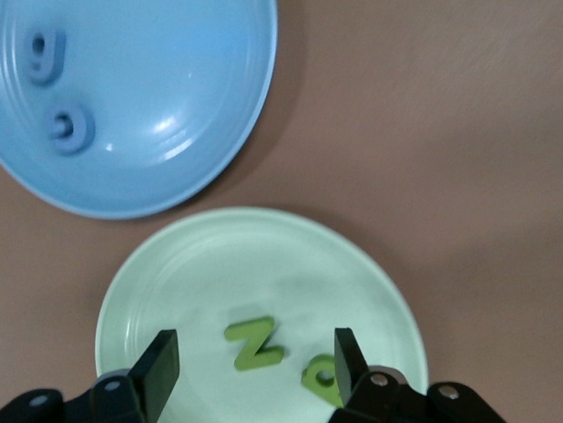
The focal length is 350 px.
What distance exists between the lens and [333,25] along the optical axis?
202mm

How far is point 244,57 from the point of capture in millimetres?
204

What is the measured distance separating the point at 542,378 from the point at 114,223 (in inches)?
11.17

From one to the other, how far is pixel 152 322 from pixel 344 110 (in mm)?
183

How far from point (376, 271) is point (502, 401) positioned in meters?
0.118

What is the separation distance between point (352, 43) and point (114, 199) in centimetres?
16.8

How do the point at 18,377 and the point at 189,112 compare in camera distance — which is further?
the point at 18,377

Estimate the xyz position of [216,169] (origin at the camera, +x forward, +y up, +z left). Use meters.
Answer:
(0.193, 0.023, 0.036)

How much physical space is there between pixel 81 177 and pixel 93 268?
0.219ft

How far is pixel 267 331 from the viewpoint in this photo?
21.7 centimetres

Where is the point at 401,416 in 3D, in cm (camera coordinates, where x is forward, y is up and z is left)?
(10.0, -5.9, -3.4)

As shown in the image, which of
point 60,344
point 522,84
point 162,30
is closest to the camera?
point 522,84

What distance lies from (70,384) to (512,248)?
31.7 cm

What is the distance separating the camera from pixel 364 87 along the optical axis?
20.3 cm

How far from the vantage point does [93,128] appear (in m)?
0.223

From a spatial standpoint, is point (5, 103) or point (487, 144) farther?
point (5, 103)

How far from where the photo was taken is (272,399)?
230 mm

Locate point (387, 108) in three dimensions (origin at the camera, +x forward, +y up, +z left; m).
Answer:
(0.202, 0.059, -0.061)

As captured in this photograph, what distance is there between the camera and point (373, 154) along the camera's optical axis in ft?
0.677

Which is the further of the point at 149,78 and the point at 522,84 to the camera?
the point at 149,78

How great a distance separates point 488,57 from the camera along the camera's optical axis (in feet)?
0.624

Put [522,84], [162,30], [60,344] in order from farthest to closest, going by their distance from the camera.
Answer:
1. [60,344]
2. [162,30]
3. [522,84]

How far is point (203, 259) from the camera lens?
0.223m
